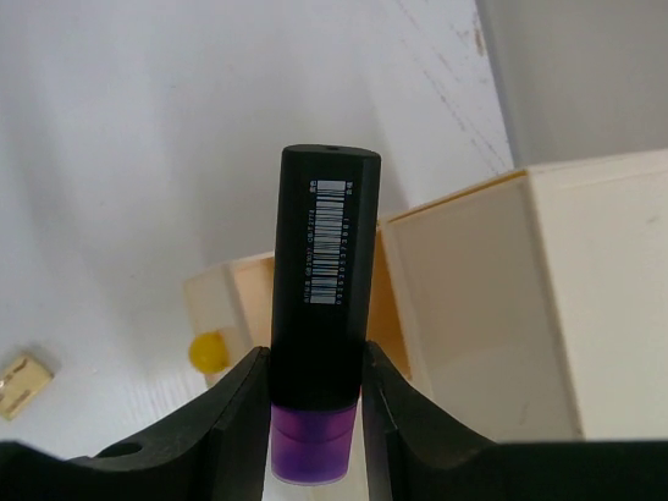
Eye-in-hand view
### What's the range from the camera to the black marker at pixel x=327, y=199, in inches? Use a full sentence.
From the viewpoint of this photo, the black marker at pixel x=327, y=199 is 4.5in away.

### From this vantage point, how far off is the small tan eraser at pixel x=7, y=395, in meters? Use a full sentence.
The distance from the camera to the small tan eraser at pixel x=7, y=395 is 0.265m.

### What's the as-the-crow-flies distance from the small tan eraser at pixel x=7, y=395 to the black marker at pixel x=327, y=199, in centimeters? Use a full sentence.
The segment joining the small tan eraser at pixel x=7, y=395 and the black marker at pixel x=327, y=199 has a length of 24.7cm.

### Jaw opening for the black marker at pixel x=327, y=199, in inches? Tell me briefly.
The black marker at pixel x=327, y=199 is roughly 1.0in across.

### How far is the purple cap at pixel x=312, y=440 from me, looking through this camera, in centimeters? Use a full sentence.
The distance between the lens and the purple cap at pixel x=312, y=440 is 13.9cm.

